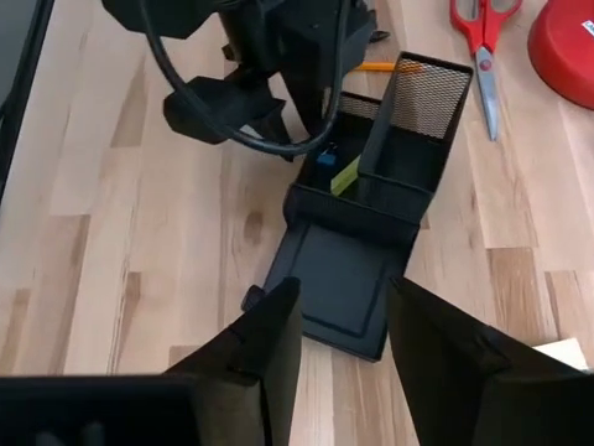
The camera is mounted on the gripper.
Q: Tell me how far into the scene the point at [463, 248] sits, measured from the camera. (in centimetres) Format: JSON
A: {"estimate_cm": 33.4}
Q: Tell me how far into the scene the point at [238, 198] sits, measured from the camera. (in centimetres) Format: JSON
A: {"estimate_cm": 37.1}
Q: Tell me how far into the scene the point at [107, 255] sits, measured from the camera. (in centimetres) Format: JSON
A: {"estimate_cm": 36.4}
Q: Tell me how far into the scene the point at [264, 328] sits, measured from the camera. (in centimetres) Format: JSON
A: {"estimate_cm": 7.2}
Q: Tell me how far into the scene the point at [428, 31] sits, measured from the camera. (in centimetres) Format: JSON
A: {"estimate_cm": 41.4}
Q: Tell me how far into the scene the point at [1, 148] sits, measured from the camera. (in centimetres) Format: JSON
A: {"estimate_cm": 41.3}
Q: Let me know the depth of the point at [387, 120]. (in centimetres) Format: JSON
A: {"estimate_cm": 34.8}
